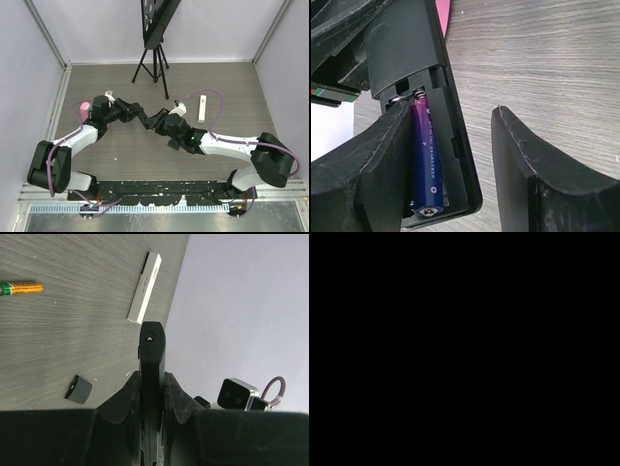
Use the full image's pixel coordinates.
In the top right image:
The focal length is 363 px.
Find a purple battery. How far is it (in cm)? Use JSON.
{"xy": [428, 155], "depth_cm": 12.9}
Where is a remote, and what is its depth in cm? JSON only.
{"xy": [424, 30], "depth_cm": 14.8}
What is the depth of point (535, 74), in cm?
30.1
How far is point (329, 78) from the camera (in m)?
0.193
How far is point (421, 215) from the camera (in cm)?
12.6
